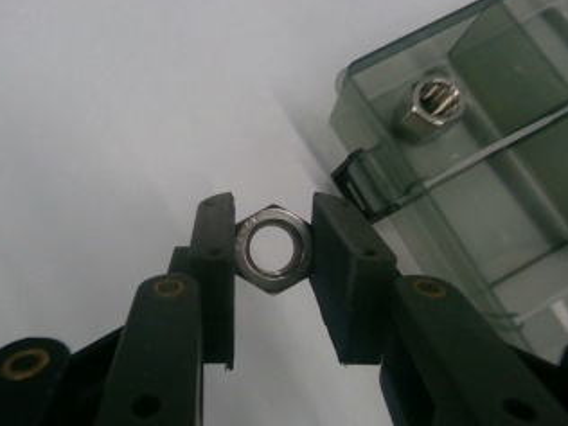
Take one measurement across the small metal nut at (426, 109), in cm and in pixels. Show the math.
Real span ≈ 2.1 cm
Edge pixels: (409, 92), (446, 129)
Span in pixels = sqrt((446 - 409)^2 + (129 - 92)^2) = 52 px
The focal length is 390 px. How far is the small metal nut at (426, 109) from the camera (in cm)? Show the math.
Depth = focal length * real span / span in pixels = 390 * 2.1 / 52 = 15.8 cm
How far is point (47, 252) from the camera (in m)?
0.167
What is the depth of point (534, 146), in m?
0.157
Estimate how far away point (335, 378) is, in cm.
15.3
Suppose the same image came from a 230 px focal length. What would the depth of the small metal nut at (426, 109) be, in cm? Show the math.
Depth = focal length * real span / span in pixels = 230 * 2.1 / 52 = 9.3 cm
